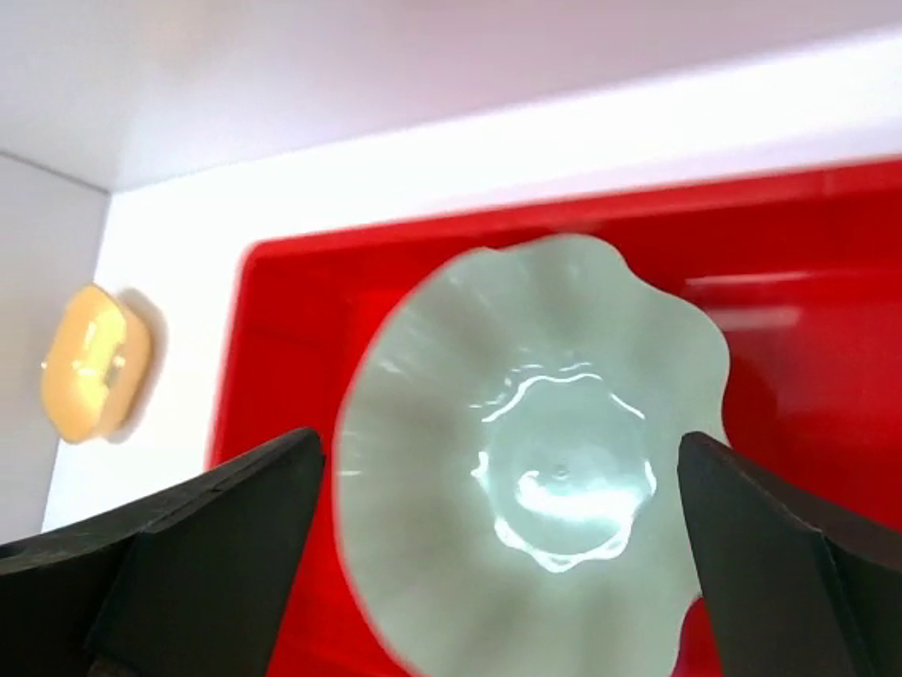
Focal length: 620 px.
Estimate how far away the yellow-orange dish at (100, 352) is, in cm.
61.2
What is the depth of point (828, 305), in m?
0.293
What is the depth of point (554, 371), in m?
0.319
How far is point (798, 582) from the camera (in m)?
0.085
